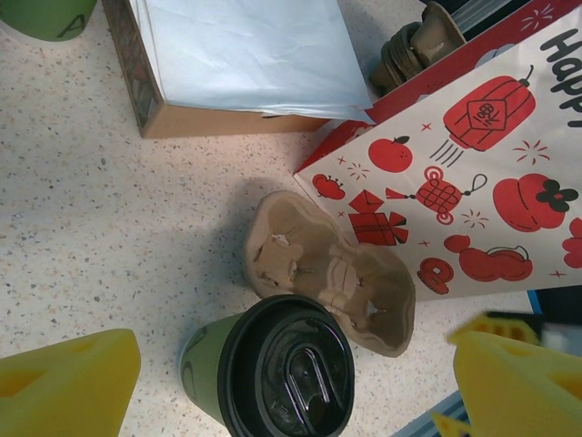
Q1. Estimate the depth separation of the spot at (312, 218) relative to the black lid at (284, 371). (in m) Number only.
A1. 0.149

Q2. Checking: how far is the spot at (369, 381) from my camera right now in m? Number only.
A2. 0.376

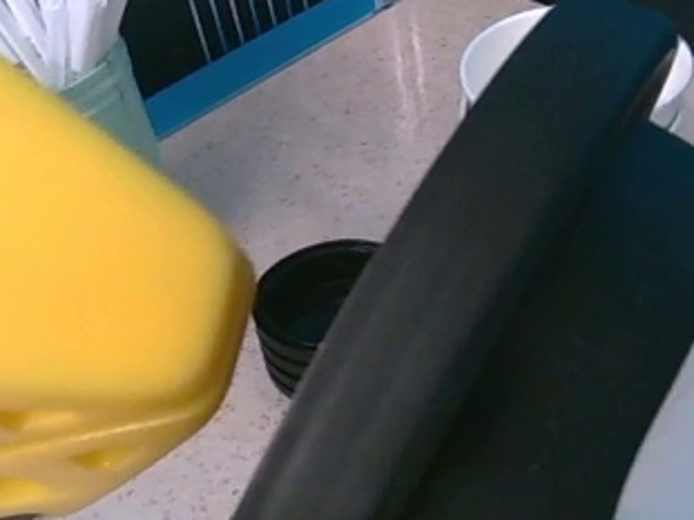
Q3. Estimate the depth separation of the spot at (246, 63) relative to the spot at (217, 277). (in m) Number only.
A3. 0.695

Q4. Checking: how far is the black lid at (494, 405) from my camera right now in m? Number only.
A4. 0.059

